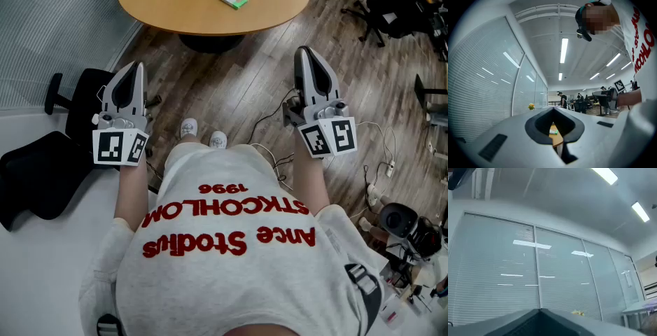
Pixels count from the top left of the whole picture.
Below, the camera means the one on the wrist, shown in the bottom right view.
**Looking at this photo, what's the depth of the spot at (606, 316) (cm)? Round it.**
154 cm

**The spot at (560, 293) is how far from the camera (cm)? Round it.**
132 cm

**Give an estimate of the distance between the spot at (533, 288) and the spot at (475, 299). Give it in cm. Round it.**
63 cm

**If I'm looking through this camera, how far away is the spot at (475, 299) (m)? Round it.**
0.80 m

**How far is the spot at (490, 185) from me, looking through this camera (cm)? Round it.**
123 cm

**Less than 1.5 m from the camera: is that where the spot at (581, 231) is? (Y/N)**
N

